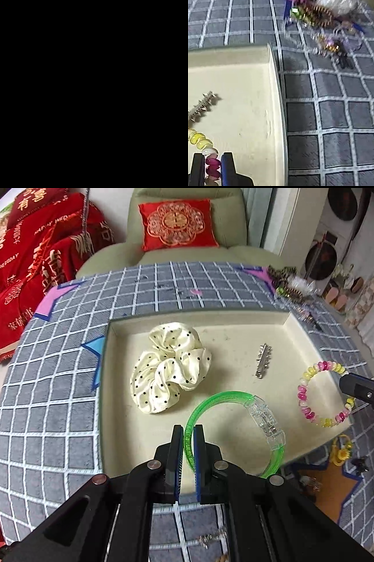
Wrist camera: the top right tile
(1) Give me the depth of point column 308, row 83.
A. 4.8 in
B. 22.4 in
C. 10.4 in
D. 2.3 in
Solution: C.
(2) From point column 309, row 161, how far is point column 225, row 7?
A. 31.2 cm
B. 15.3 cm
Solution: A.
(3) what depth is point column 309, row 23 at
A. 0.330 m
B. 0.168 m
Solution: A.
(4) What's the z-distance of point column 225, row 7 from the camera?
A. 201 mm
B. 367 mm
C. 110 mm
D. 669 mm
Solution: B.
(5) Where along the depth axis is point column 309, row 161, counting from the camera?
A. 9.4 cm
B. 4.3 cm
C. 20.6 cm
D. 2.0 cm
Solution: C.
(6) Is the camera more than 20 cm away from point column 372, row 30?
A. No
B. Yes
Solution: B.
